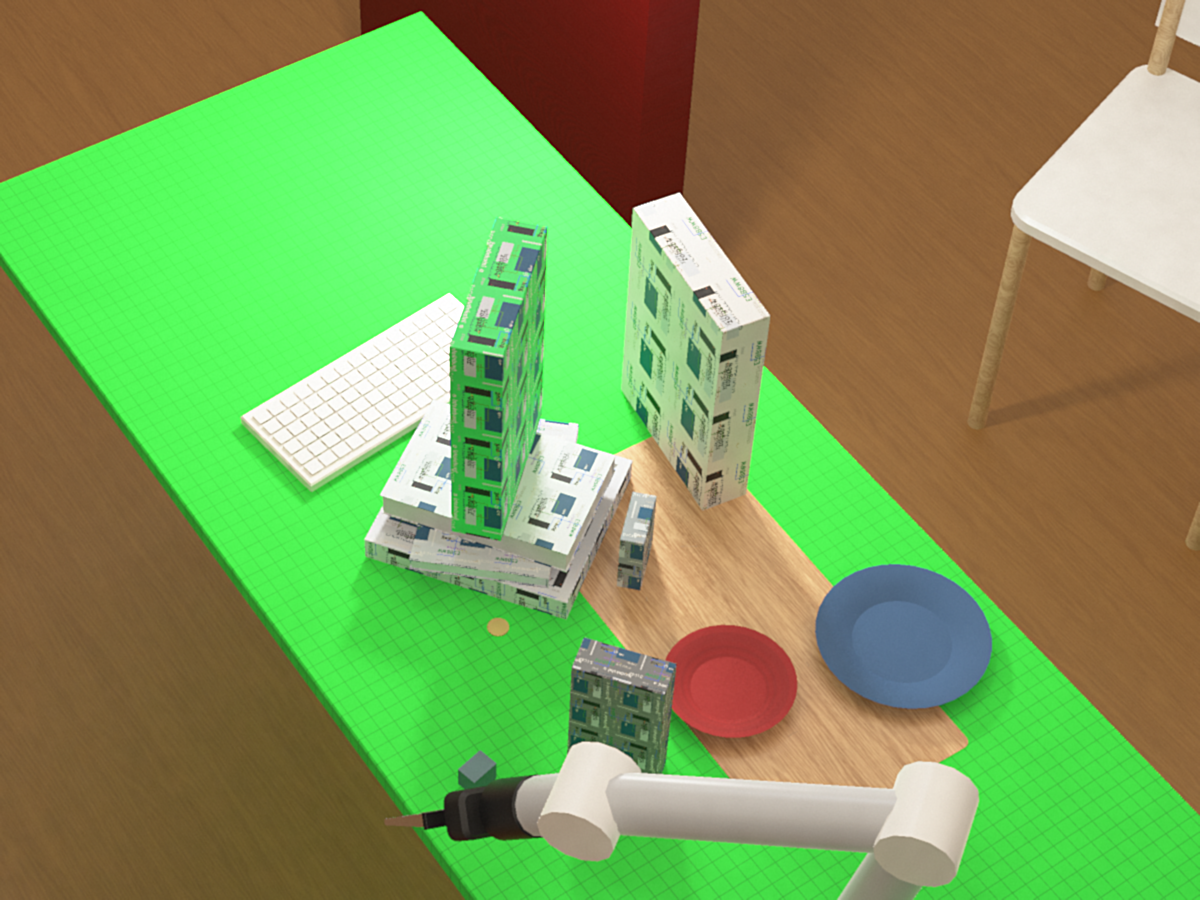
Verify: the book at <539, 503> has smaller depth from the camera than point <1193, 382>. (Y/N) Y.
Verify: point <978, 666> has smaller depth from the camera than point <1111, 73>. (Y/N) Y.
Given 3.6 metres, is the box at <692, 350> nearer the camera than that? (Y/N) Y.
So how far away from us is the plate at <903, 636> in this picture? 2.54 metres.
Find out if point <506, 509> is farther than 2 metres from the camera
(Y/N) Y.
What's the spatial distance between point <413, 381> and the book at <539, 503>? 0.28 metres.
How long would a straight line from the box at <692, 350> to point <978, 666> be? 0.44 metres.
